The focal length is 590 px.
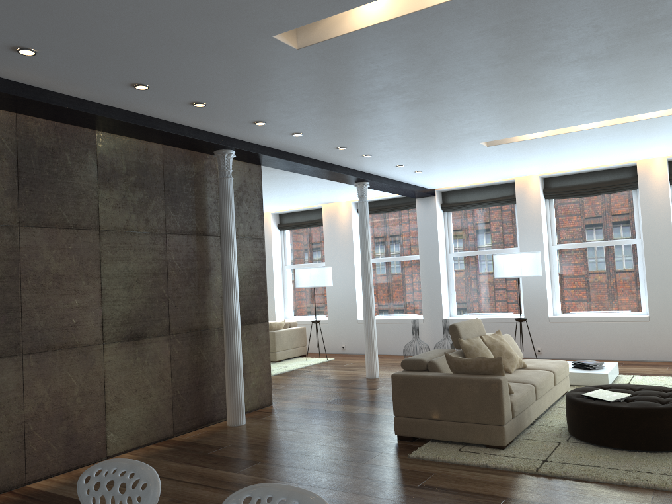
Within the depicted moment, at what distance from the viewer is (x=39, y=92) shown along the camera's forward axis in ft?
14.3

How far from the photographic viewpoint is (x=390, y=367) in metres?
9.56

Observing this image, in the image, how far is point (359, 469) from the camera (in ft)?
14.7

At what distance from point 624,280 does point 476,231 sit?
257 centimetres

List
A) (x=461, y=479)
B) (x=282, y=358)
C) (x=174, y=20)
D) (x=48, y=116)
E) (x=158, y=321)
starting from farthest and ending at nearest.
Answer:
(x=282, y=358), (x=158, y=321), (x=48, y=116), (x=461, y=479), (x=174, y=20)

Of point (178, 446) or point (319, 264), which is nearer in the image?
point (178, 446)

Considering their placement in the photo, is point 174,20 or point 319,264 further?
point 319,264

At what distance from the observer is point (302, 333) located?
37.6 feet

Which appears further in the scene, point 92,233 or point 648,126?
point 648,126

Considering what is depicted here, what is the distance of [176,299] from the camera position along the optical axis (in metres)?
5.90

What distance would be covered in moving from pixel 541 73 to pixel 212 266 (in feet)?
12.4

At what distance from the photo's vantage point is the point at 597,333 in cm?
914

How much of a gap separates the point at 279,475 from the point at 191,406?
1866 millimetres

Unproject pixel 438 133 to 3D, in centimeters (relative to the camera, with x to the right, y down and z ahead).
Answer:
(113, -130, 644)

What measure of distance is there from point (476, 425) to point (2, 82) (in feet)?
14.6

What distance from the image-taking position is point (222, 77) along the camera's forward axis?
4366 mm

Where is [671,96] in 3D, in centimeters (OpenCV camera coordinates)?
(314, -145, 549)

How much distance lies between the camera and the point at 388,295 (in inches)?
453

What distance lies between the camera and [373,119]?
5719mm

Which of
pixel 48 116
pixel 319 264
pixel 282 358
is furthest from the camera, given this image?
pixel 319 264

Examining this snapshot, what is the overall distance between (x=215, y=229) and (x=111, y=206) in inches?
52.0

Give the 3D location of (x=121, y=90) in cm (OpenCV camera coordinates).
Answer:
(-166, -125, 452)

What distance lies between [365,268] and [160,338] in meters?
3.70
